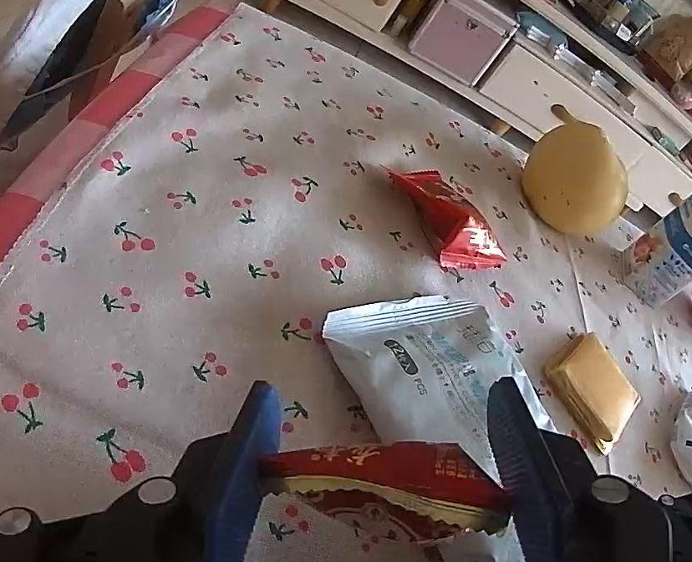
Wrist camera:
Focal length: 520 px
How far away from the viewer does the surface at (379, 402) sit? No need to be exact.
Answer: The camera is 19 centimeters from the surface at (379, 402).
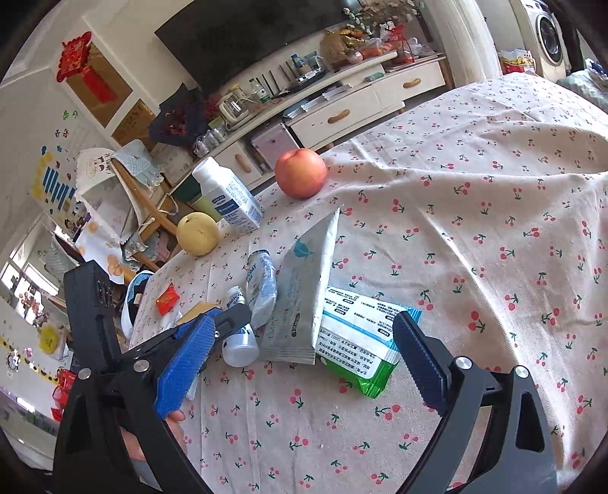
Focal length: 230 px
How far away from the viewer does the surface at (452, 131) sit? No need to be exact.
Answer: The camera is 27 centimeters from the surface at (452, 131).
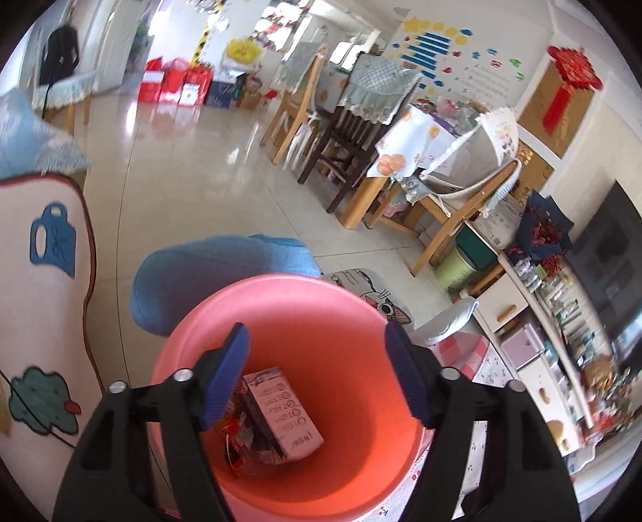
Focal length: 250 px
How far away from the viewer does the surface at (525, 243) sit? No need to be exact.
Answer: The camera is 104 centimeters from the surface at (525, 243).
